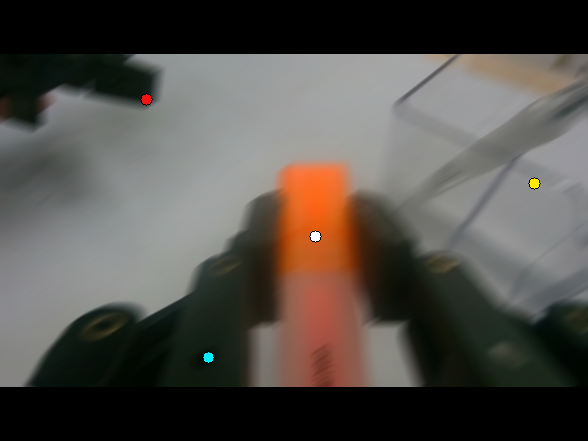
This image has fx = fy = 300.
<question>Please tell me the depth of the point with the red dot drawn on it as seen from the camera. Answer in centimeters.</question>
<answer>19.7</answer>
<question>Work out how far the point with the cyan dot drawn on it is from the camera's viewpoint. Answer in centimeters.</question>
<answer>4.9</answer>
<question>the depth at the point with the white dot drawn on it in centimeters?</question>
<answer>8.4</answer>
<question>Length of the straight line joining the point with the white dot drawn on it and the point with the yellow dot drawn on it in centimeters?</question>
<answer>7.0</answer>
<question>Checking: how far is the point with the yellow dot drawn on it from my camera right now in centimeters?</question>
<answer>9.1</answer>
